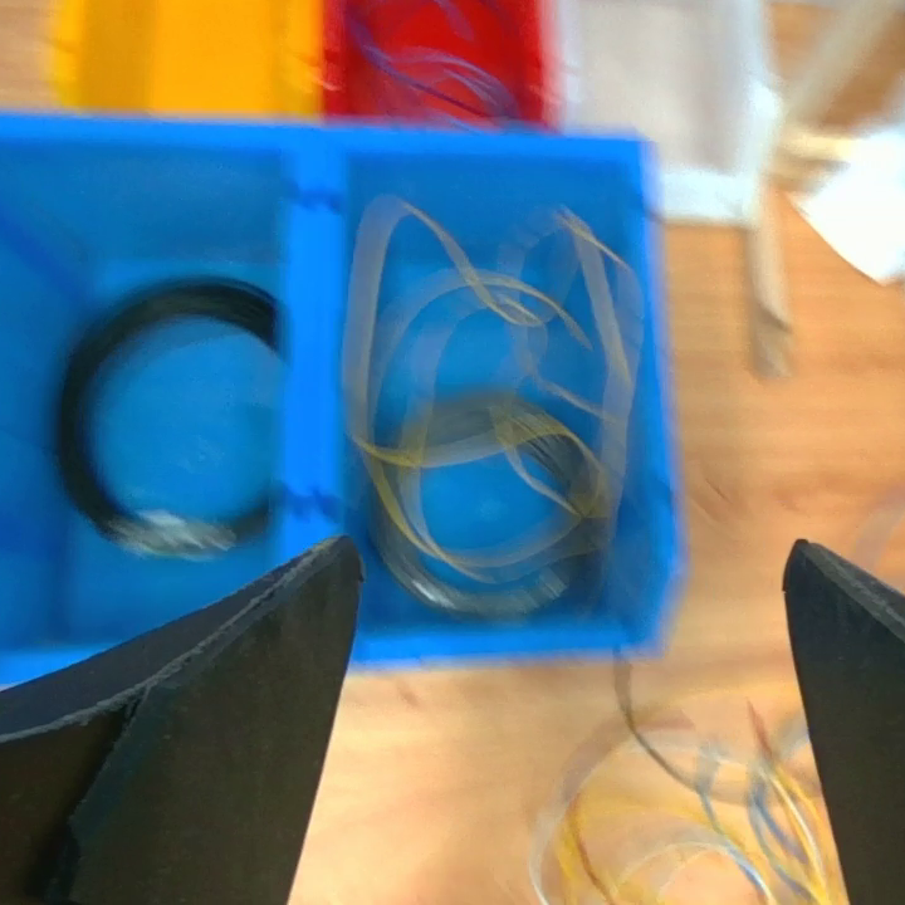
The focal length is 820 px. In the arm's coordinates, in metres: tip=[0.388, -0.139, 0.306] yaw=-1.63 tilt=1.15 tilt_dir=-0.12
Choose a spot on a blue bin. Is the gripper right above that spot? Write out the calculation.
Blue bin: pixel (477, 146)
Where the gripper would land: (504, 635)
Offset right in the picture ≈ -0.024 m
Offset up in the picture ≈ 0.213 m
Picture right, in the arm's axes = (cos(yaw), sin(yaw)) = (cos(-1.63), sin(-1.63)) = (-0.059, -0.998)
Picture up, in the arm's axes = (-sin(yaw), cos(yaw)) = (0.998, -0.059)
Move = offset right · picture right + offset up · picture up = -0.024 · (-0.059, -0.998) + 0.213 · (0.998, -0.059) = (0.214, 0.011) m
Goal = tip + move = (0.388, -0.139) + (0.214, 0.011) = (0.602, -0.128) m
Length of the move = √(0.214² + 0.011²) = 0.214 m
Lined up (within 0.02 m)? 0.214 ≥ 0.02, so no
